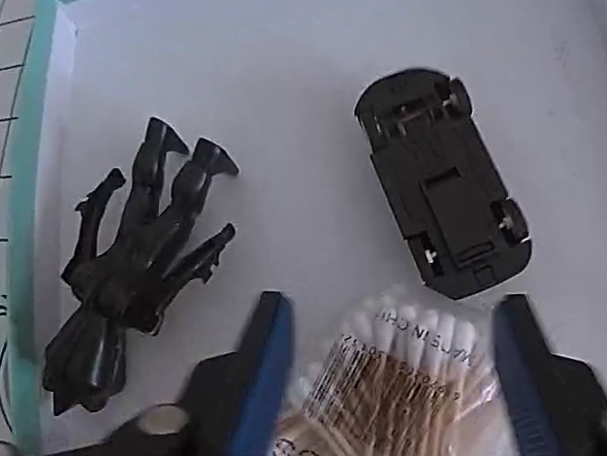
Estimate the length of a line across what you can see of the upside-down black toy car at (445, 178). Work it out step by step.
Real span ≈ 3.3 cm
Opposite edges: (389, 204), (491, 158)
Span in pixels = sqrt((491 - 389)^2 + (204 - 158)^2) = 112 px
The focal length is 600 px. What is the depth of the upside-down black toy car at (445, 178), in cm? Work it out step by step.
Distance = focal length * real span / span in pixels = 600 * 3.3 / 112 = 17.7 cm
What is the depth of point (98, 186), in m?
0.21
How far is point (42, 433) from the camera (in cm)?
16.6
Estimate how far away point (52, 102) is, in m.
0.22
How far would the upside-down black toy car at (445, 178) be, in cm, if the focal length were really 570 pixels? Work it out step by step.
Distance = focal length * real span / span in pixels = 570 * 3.3 / 112 = 16.8 cm
